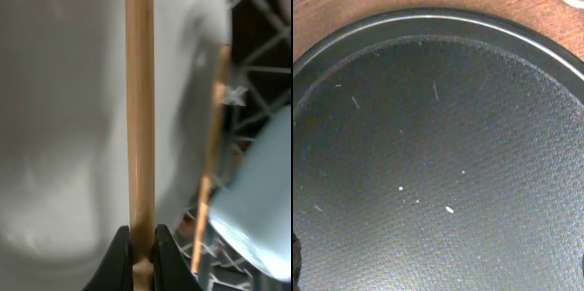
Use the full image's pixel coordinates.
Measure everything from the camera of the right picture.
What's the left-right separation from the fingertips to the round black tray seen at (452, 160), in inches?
0.3in right
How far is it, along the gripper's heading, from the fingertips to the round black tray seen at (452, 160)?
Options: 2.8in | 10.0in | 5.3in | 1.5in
5.3in
